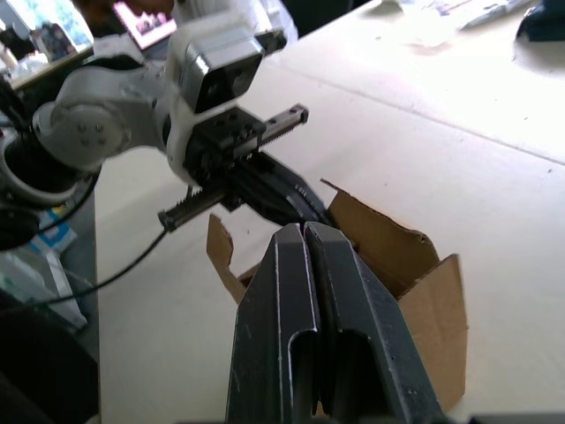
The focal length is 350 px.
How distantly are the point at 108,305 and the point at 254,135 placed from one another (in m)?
0.257

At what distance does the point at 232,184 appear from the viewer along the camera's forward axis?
0.205m

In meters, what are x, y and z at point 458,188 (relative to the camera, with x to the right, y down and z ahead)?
(0.144, -0.019, 0.289)

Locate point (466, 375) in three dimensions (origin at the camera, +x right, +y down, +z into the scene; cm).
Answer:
(9.7, 8.8, 18.6)

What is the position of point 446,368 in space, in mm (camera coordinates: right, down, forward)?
(73, 71, 157)

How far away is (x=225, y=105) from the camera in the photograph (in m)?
0.200

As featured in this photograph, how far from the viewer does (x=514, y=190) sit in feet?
0.867

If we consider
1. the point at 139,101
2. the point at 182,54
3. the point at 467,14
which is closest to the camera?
the point at 182,54

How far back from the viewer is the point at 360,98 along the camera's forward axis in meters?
0.474

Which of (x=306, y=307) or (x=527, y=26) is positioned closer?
(x=306, y=307)

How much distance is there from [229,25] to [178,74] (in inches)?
1.42

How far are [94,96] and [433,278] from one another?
0.232 m

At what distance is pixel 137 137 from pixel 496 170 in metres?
0.287

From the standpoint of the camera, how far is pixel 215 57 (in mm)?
162

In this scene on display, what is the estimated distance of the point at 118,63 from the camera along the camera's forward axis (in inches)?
9.82

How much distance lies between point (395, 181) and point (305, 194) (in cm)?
16.3

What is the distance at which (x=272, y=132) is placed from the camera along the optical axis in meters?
0.214

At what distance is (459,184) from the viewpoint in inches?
11.49

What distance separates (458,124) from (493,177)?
9.5 centimetres

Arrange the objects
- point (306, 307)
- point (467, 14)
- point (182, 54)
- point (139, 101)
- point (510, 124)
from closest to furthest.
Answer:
1. point (306, 307)
2. point (182, 54)
3. point (139, 101)
4. point (510, 124)
5. point (467, 14)

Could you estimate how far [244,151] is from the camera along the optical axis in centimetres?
20.4

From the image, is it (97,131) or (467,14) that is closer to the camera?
(97,131)

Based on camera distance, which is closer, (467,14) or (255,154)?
(255,154)
